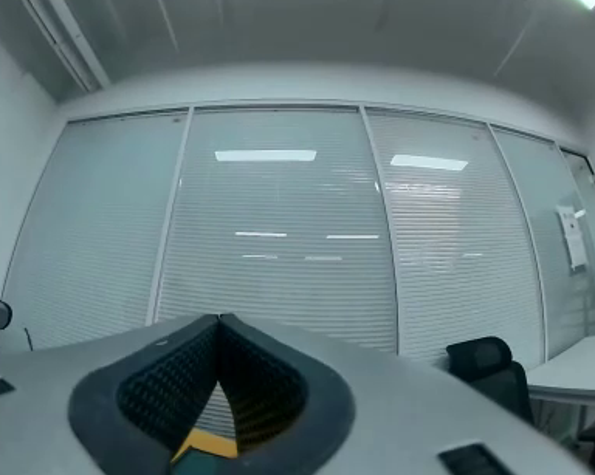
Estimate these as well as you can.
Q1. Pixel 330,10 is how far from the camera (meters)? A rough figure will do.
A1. 1.7 metres

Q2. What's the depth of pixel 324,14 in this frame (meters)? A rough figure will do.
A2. 1.8 metres

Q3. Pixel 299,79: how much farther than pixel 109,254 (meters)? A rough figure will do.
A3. 0.5 metres

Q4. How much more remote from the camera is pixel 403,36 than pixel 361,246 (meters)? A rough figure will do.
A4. 0.8 metres

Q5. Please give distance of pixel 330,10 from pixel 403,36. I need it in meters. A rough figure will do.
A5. 0.8 metres

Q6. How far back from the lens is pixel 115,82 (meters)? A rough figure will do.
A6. 1.3 metres

